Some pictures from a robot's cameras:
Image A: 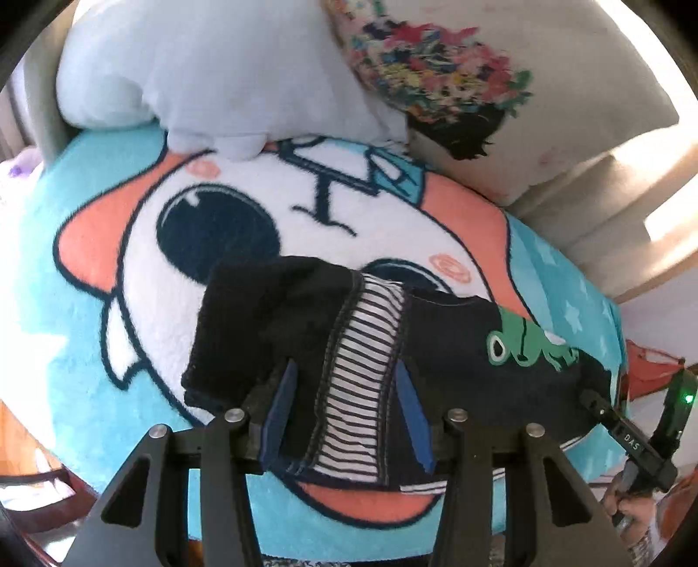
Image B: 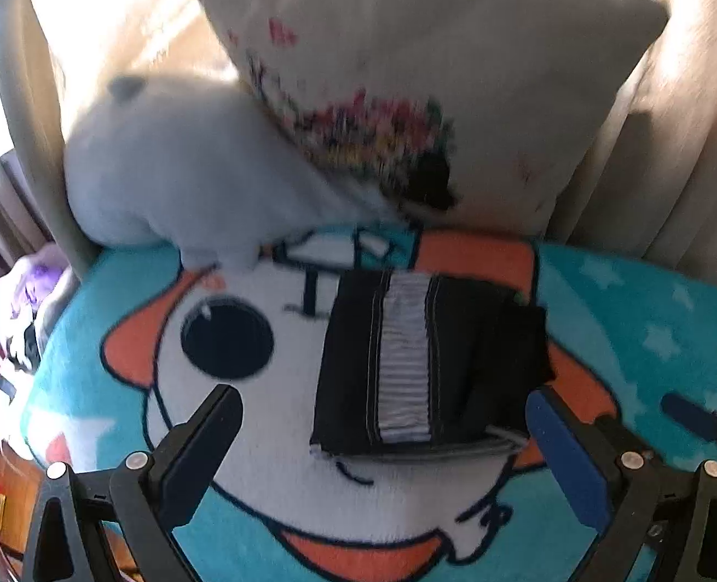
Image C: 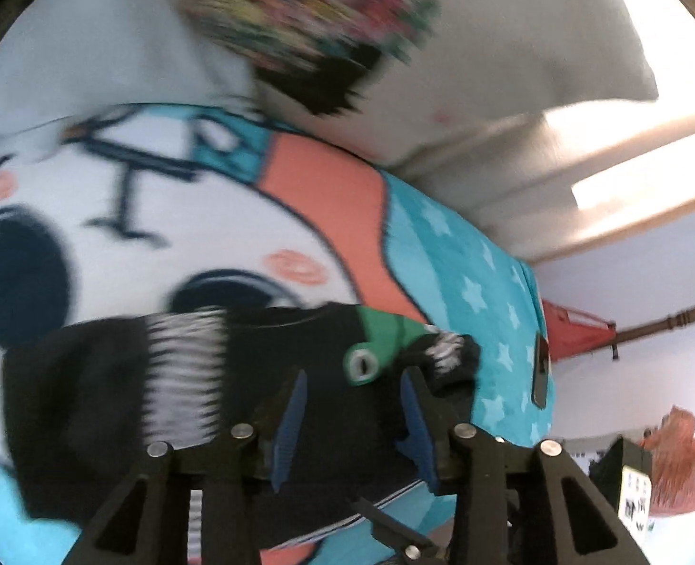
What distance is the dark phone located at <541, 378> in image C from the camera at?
From the lens, the dark phone located at <541, 378> in image C is about 19.3 in away.
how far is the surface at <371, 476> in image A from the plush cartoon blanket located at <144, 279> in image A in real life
Between the plush cartoon blanket located at <144, 279> in image A and the surface at <371, 476> in image A, the distance is 7.6 in.
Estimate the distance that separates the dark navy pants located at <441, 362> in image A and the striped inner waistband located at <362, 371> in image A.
Measured point to point, the dark navy pants located at <441, 362> in image A and the striped inner waistband located at <362, 371> in image A are 2.5 in apart.
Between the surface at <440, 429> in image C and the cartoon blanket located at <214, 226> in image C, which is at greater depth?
Checking the surface at <440, 429> in image C against the cartoon blanket located at <214, 226> in image C, the farther from the camera turns out to be the cartoon blanket located at <214, 226> in image C.
